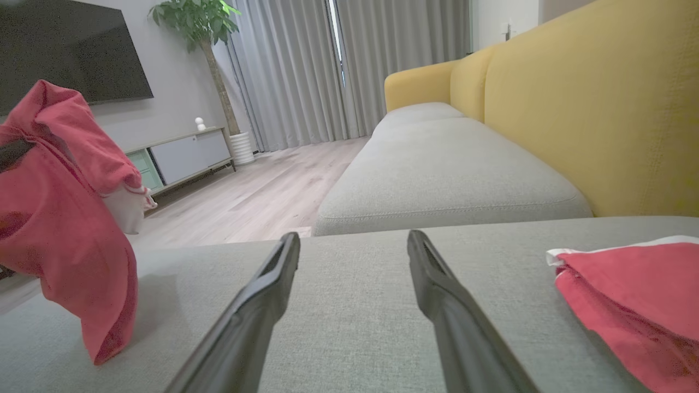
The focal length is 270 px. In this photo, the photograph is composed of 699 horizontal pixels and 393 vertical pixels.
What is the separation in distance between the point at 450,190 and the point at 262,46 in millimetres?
3748

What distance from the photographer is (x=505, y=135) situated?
3.328ft

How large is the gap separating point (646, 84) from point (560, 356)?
46.0cm

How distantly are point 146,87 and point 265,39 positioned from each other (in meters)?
1.661

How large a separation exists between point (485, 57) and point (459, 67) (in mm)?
670

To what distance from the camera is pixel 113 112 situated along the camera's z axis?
2097 millimetres

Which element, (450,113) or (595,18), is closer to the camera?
(595,18)

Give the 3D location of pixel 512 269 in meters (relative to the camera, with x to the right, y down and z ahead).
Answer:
(0.161, 0.050, 0.265)

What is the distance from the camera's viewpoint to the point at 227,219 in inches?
65.09

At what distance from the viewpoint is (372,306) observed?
248 mm

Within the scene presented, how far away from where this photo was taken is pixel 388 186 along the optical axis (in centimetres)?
61.5

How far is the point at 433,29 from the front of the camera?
9.601 feet

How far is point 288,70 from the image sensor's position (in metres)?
3.426

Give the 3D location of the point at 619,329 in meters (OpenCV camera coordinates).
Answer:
(0.167, 0.068, 0.159)

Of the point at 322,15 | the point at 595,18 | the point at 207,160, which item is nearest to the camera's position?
the point at 595,18

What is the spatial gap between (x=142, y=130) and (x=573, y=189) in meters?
2.995

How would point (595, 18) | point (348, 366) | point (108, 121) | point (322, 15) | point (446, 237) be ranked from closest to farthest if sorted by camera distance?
point (348, 366) → point (446, 237) → point (595, 18) → point (108, 121) → point (322, 15)

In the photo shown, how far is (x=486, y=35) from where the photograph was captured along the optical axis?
2.226m

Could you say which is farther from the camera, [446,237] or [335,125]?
[335,125]

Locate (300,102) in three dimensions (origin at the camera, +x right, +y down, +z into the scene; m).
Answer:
(-0.664, -1.559, 3.574)

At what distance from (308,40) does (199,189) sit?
7.275ft

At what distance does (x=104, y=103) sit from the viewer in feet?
6.668
